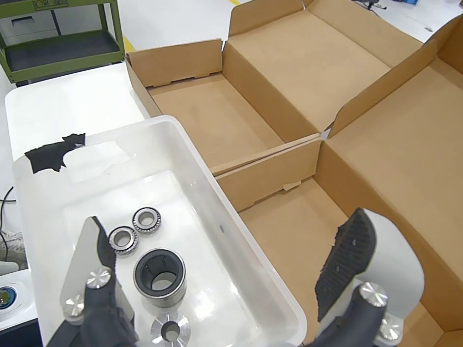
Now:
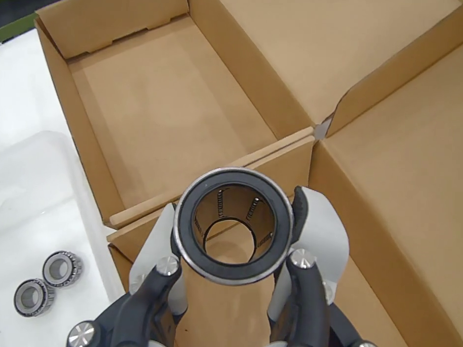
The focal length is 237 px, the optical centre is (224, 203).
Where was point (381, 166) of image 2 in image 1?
[360, 149]
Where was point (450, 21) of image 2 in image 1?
[387, 74]
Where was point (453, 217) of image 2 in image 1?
[403, 171]
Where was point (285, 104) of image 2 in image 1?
[298, 122]
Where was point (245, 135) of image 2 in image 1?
[268, 143]
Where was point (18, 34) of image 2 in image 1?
[32, 78]
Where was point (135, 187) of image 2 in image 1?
hidden
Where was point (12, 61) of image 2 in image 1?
[86, 85]
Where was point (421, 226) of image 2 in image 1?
[388, 178]
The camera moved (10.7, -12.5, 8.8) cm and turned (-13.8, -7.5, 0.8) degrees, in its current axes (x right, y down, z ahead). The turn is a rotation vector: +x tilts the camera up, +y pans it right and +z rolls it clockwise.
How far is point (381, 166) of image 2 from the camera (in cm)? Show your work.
Match in image 1: (360, 149)
Lens distortion: too large to triangulate
Depth by eye ≈ 18.9 cm
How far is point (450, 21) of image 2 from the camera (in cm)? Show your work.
Match in image 1: (387, 74)
Lens distortion: too large to triangulate
Depth by eye ≈ 13.3 cm
